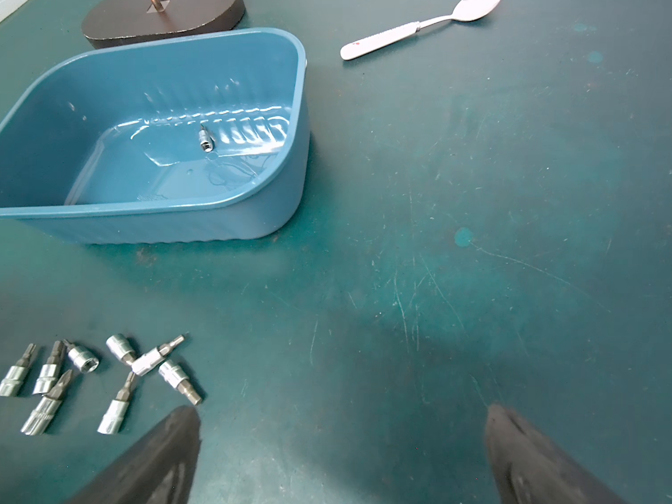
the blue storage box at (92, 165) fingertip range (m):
0.350
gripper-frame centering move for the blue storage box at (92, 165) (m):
0.249 to the left, 0.030 up
